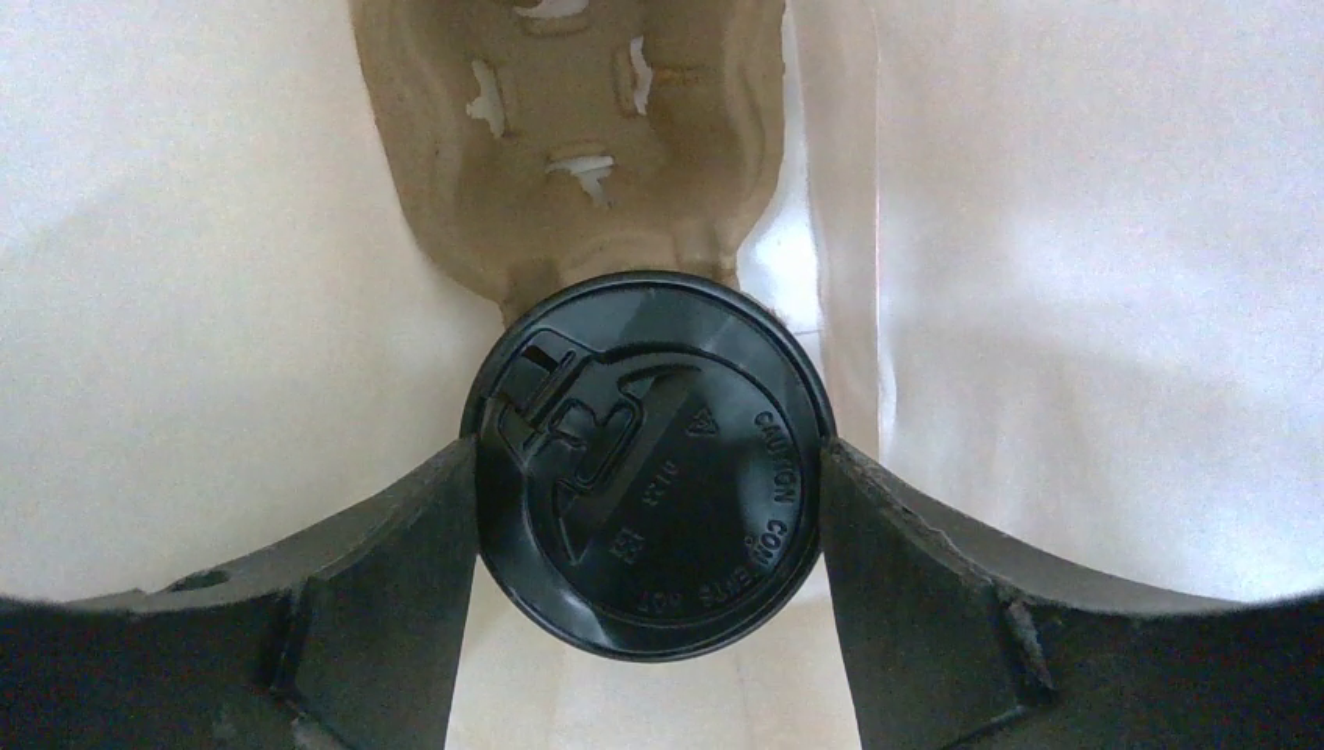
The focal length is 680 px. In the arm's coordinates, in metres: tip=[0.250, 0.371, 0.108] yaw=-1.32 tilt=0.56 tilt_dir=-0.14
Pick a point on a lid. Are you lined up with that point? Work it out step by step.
Lid: pixel (650, 414)
Where the gripper would land: (651, 453)
Offset right in the picture ≈ -0.002 m
Offset up in the picture ≈ 0.012 m
Picture right, in the arm's axes = (cos(yaw), sin(yaw)) = (cos(-1.32), sin(-1.32)) = (0.248, -0.969)
Picture up, in the arm's axes = (-sin(yaw), cos(yaw)) = (0.969, 0.248)
Move = offset right * picture right + offset up * picture up = -0.002 * (0.248, -0.969) + 0.012 * (0.969, 0.248) = (0.011, 0.005) m
Target = tip + move = (0.250, 0.371) + (0.011, 0.005) = (0.261, 0.376) m
Length of the move = sqrt(0.011^2 + 0.005^2) = 0.012 m
Lined up (within 0.02 m)? 0.012 < 0.02, so yes
